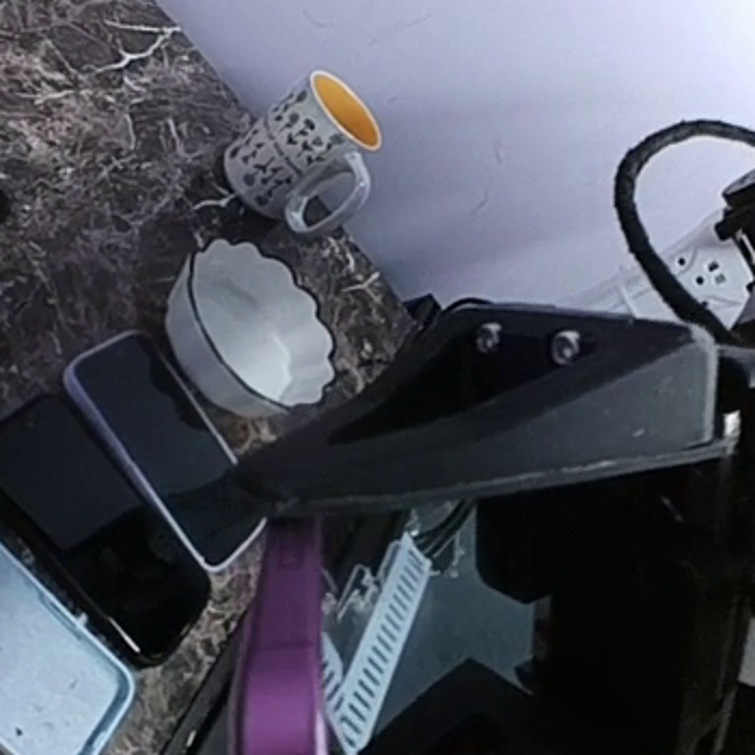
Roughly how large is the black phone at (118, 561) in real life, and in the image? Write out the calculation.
True size ≈ 15.1 cm
Endpoints: (4, 421), (181, 639)
Size in pixels = √((181 - 4)² + (639 - 421)²) = 281 px
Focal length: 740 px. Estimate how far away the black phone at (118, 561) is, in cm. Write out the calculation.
Distance from the camera = focal length · true size / size in pixels = 740 · 15.1 / 281 = 39.8 cm
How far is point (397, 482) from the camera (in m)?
0.108
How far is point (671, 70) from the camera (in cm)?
62.4
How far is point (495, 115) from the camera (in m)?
0.715
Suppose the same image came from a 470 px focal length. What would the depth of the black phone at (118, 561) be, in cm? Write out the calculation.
Distance from the camera = focal length · true size / size in pixels = 470 · 15.1 / 281 = 25.3 cm
